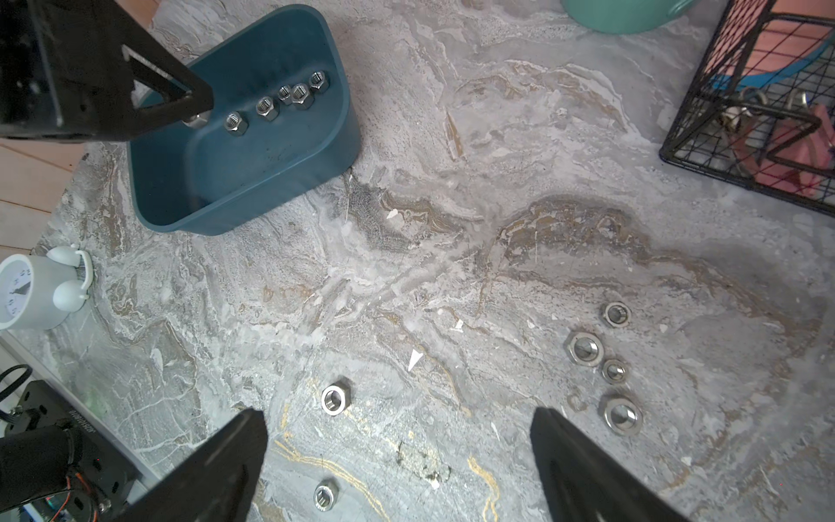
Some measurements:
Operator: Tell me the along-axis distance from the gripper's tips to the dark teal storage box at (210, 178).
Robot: 299 mm
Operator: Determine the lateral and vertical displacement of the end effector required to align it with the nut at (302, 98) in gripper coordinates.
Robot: left by 116 mm and up by 90 mm
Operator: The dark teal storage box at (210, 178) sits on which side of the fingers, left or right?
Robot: left
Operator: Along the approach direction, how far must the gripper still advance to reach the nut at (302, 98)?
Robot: 312 mm
